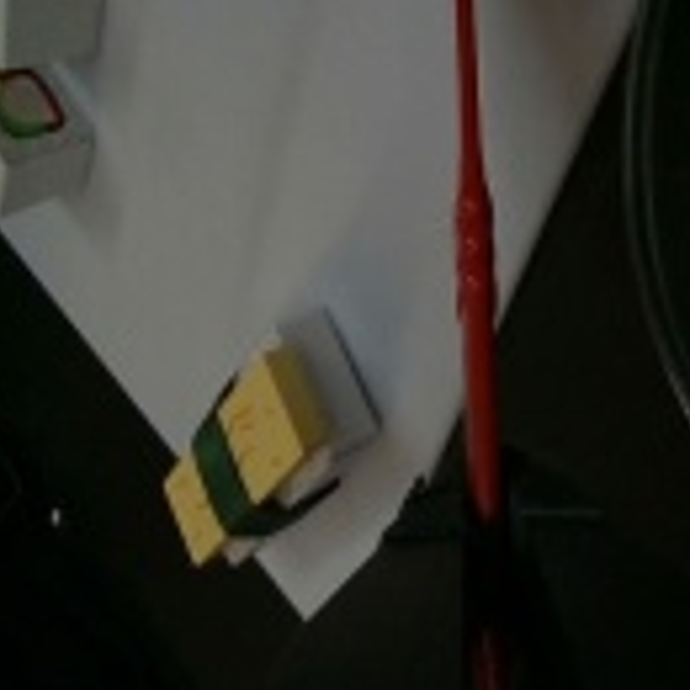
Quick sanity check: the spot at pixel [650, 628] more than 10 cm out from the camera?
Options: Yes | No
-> No
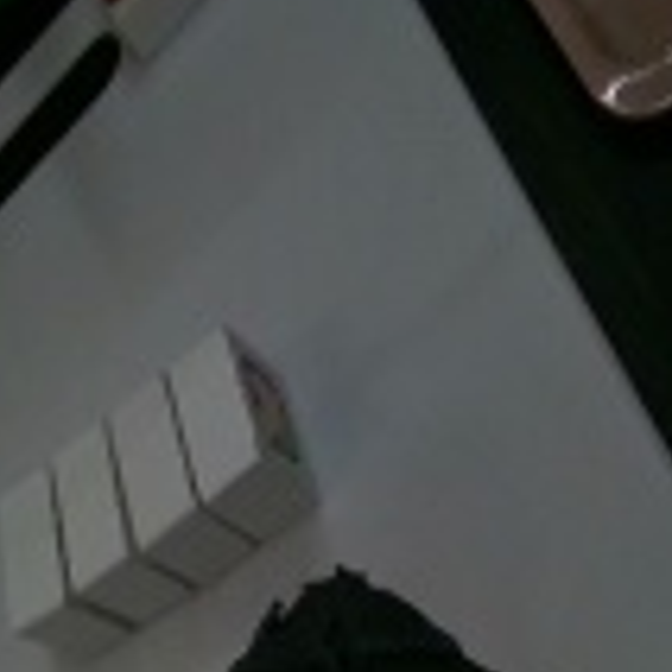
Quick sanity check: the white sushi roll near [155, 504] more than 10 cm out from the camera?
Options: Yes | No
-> Yes
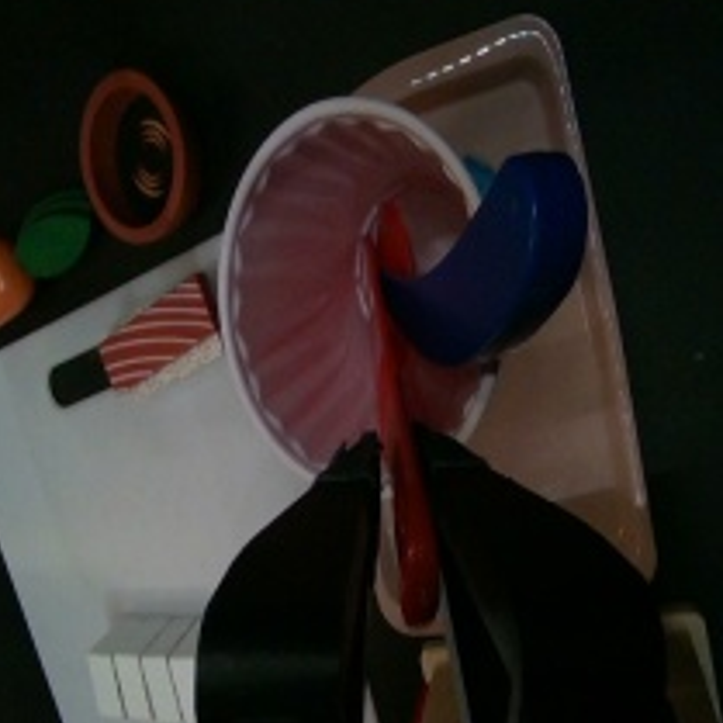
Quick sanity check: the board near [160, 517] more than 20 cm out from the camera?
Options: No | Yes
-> Yes
